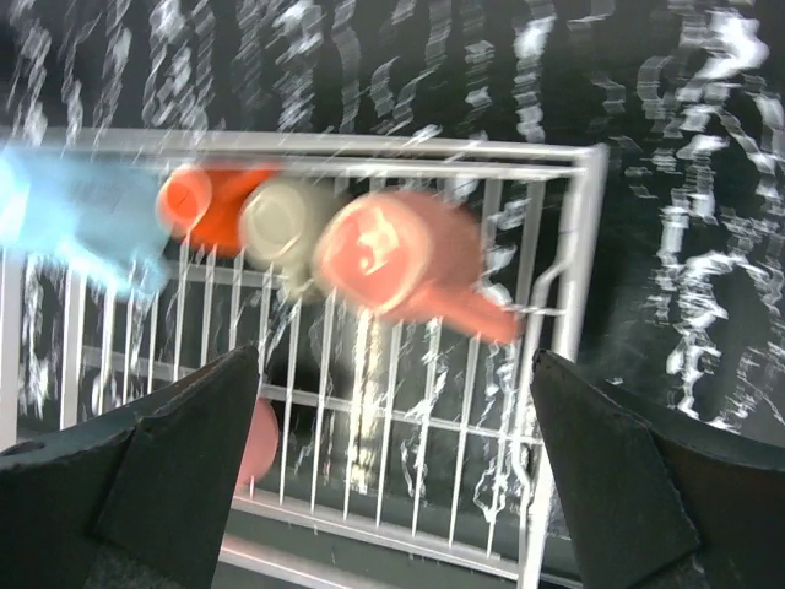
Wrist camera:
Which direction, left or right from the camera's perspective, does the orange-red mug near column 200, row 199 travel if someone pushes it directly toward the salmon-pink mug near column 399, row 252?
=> right
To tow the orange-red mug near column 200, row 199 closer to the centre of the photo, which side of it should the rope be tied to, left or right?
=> right
